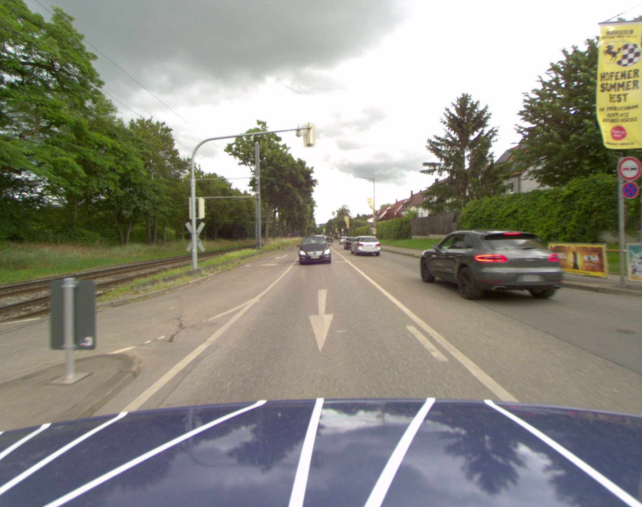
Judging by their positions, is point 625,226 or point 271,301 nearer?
point 271,301

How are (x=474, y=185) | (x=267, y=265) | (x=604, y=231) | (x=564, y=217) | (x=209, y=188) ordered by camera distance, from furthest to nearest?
(x=209, y=188)
(x=474, y=185)
(x=267, y=265)
(x=564, y=217)
(x=604, y=231)

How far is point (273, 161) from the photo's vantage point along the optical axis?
34.5 meters

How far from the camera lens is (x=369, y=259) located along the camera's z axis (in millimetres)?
20868

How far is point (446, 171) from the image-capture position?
29779mm

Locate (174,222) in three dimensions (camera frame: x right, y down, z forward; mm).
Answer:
(-20730, -4481, 46019)

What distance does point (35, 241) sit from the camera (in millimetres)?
22242

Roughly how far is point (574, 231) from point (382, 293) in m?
11.0

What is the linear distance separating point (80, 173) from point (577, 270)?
24426 millimetres

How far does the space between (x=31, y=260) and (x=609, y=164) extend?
2989 centimetres

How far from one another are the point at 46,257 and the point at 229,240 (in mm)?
55643

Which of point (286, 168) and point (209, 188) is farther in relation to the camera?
point (209, 188)

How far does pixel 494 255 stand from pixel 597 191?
1032 cm

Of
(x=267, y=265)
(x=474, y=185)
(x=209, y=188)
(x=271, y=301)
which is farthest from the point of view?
(x=209, y=188)

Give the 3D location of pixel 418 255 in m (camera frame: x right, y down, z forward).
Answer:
(6.88, 0.10, 23.26)

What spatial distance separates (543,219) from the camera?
1622 centimetres

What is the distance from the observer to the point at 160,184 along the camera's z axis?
30.0m

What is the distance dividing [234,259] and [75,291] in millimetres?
8095

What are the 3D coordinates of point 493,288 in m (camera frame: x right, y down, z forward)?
(3.31, 0.65, 6.32)

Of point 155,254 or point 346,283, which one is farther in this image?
point 155,254

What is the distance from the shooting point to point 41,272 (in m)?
16.8

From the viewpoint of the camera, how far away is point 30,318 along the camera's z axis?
28.6ft

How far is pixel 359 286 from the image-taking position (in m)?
10.4
